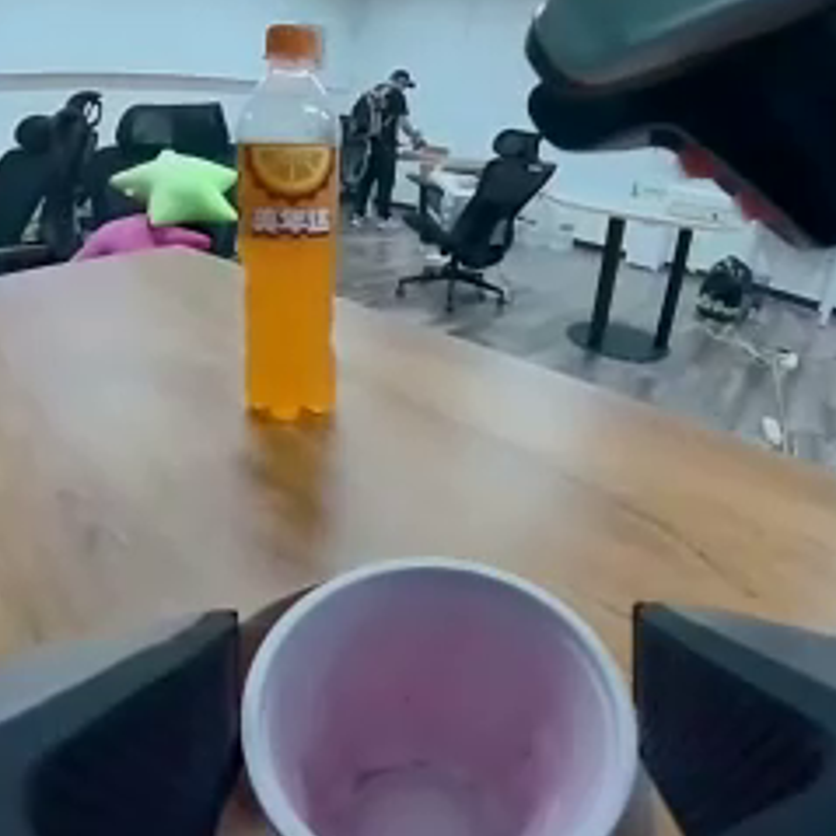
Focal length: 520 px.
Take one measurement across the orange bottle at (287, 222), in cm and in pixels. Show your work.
Physical size ≈ 5.8 cm
Edge pixels: (239, 222), (337, 222)
Apparent size = 337 - 239 = 98 px
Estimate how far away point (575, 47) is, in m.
0.10
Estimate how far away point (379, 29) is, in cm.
585.1
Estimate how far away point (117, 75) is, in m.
4.38
